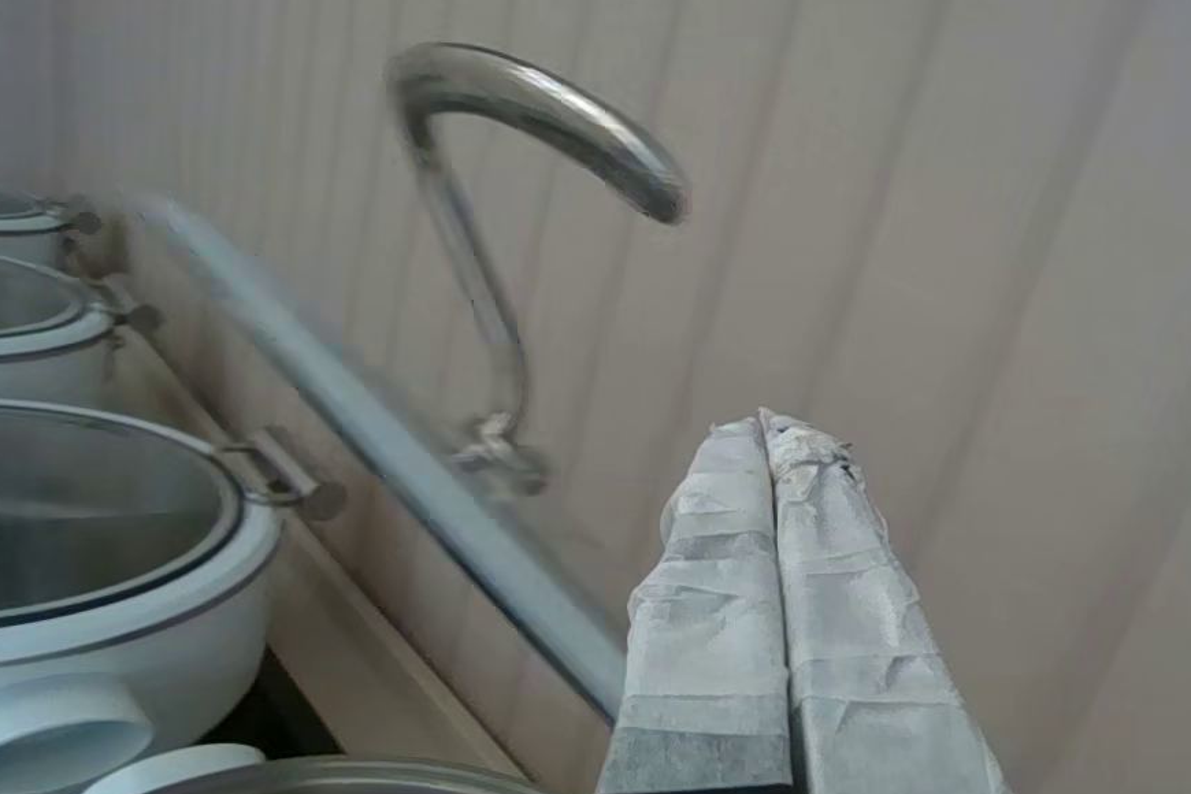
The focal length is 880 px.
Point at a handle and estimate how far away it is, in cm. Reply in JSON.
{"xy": [51, 730], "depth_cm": 40.4}
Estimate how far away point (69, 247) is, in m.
1.155
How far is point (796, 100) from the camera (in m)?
0.376
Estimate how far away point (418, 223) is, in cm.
60.5
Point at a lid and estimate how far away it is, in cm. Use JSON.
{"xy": [8, 511], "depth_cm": 61.2}
